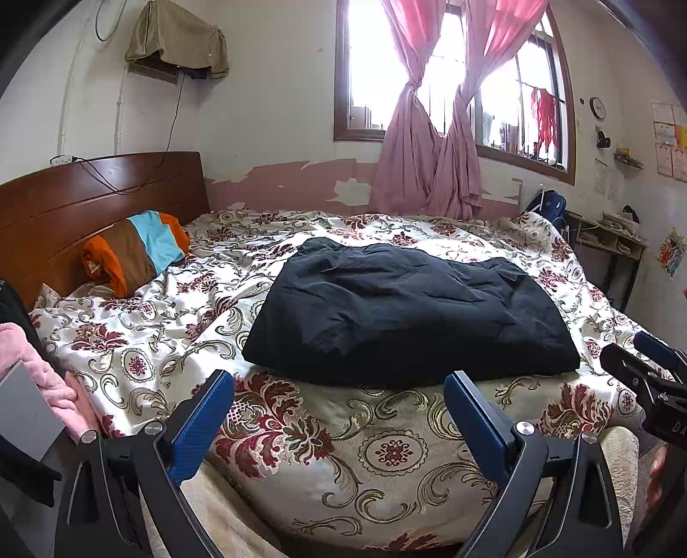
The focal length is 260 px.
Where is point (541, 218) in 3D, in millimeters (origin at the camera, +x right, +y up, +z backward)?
(1153, 466, -1135)

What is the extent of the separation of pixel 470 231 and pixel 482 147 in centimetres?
64.0

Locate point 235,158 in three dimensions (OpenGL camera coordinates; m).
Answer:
(-0.659, 0.906, -1.422)

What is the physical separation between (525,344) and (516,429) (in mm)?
325

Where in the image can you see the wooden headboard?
(86,202)

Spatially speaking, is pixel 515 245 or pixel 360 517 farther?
pixel 515 245

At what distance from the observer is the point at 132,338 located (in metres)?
0.467

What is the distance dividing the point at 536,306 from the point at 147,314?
0.874 meters

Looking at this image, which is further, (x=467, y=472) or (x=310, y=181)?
(x=310, y=181)

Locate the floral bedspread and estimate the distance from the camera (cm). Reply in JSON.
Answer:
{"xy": [150, 326], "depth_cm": 52.4}

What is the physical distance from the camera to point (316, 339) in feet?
1.100

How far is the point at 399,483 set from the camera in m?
0.258

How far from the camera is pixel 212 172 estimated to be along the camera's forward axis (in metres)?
1.461

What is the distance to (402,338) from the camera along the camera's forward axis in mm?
327

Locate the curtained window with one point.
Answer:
[434, 112]

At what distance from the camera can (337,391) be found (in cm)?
35.6

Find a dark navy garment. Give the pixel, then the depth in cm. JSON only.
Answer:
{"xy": [408, 309], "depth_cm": 34.6}

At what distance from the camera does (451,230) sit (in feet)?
3.955

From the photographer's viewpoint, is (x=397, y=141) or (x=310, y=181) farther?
(x=310, y=181)

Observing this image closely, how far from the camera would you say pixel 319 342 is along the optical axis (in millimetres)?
334

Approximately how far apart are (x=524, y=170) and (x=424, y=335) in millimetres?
1729
